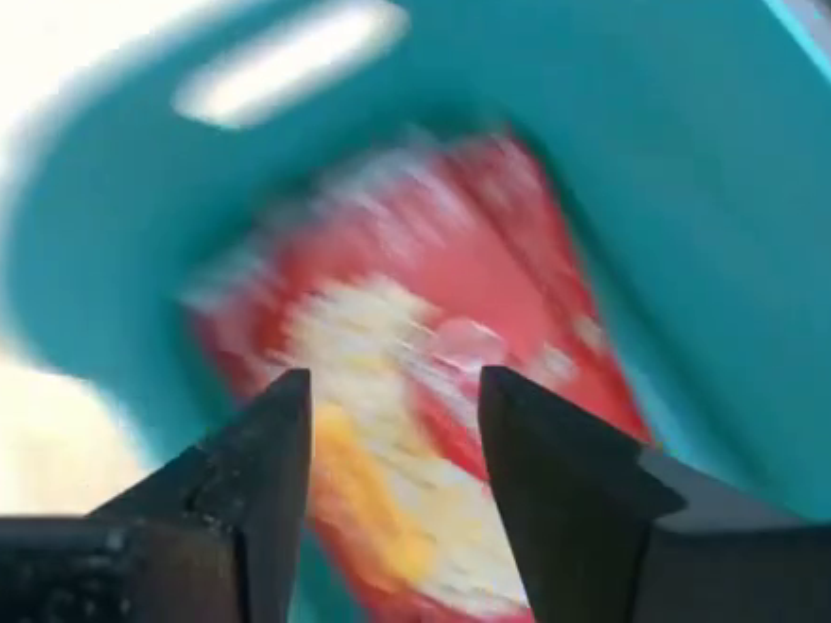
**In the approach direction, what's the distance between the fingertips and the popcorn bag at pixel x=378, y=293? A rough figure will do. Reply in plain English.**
Projected onto the approach axis, the distance from the fingertips to the popcorn bag at pixel x=378, y=293 comes to 9 cm.

